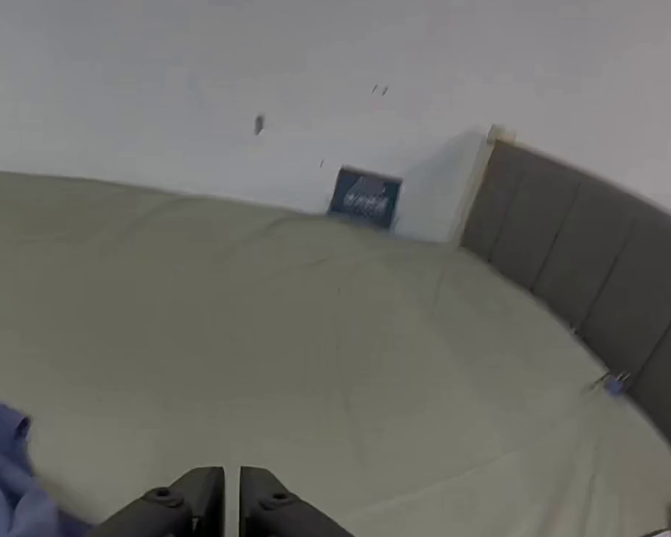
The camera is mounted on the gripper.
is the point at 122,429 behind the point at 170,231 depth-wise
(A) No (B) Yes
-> (A)
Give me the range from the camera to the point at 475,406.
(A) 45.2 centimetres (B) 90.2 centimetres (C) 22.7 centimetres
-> (A)
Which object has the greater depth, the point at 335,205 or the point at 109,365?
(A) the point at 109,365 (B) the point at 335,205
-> (B)
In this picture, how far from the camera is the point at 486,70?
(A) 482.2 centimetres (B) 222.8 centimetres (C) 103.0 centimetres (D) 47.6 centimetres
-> (C)
